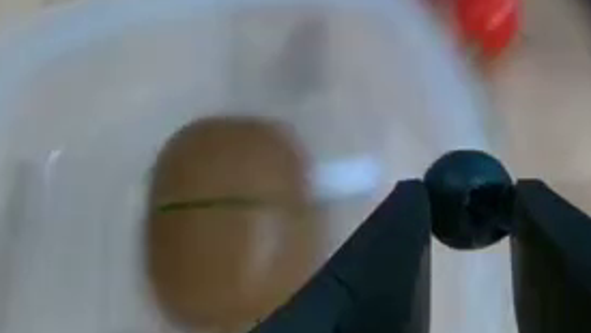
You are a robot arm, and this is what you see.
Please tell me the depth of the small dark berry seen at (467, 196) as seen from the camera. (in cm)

11.9 centimetres

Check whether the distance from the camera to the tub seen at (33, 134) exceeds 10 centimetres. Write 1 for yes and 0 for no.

1

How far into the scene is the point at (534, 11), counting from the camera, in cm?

25.3 centimetres

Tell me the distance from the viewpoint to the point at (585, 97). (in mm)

237 millimetres

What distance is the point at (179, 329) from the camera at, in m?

0.243 metres

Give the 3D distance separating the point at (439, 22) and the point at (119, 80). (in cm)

12.6 centimetres

